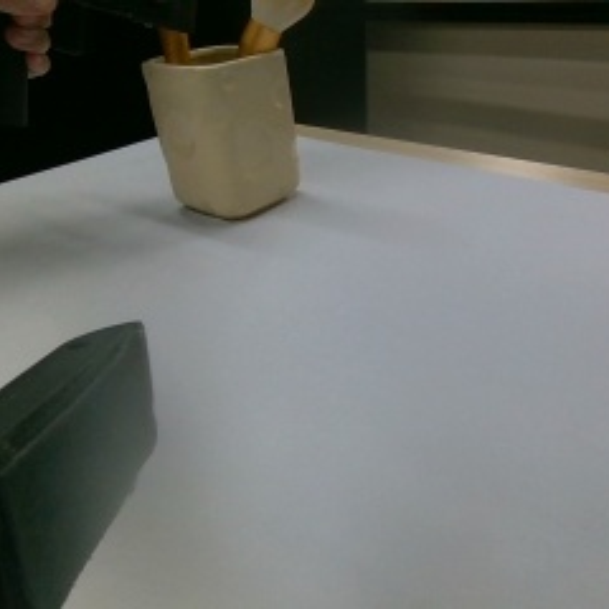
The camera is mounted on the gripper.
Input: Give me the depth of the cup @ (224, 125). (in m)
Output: ~0.368 metres
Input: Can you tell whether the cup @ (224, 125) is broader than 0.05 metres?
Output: yes
